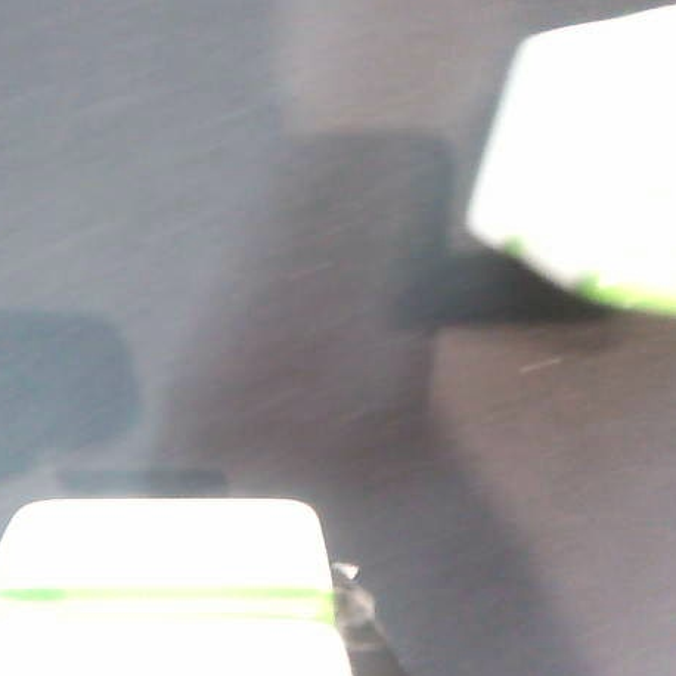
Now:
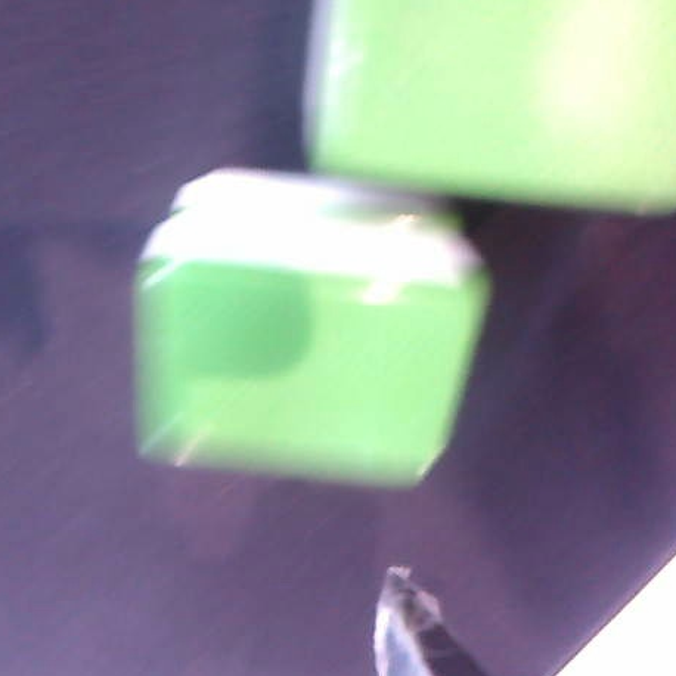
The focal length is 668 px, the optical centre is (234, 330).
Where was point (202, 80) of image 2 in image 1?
[352, 203]
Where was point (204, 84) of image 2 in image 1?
[352, 207]
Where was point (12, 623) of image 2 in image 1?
out of view
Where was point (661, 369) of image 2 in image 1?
out of view
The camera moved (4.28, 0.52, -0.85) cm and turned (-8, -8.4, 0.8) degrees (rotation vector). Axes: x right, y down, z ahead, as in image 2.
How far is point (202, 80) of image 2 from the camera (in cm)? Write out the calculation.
In image 1: (352, 203)
Lens distortion: small
Without the rotation = (352, 203) rotated by (8, 8.4, -0.8) degrees = (461, 93)
Parallax in x = 461 - 202 = 259 px
Pixels from centre = 461 - 234 = 227 px
Depth = (focal length * move right - pixels from centre * move ahead) / parallax = (668 * 4.28 - 227 * (-0.85)) / 259 = (2859.04 - (-192.95)) / 259 = 3051.99 / 259 = 11.8 cm
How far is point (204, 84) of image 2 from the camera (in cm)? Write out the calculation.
In image 1: (352, 207)
Lens distortion: small
Without the rotation = (352, 207) rotated by (8, 8.4, -0.8) degrees = (461, 98)
Parallax in x = 461 - 204 = 257 px
Pixels from centre = 461 - 234 = 227 px
Depth = (focal length * move right - pixels from centre * move ahead) / parallax = (668 * 4.28 - 227 * (-0.85)) / 257 = (2859.04 - (-192.95)) / 257 = 3051.99 / 257 = 11.9 cm
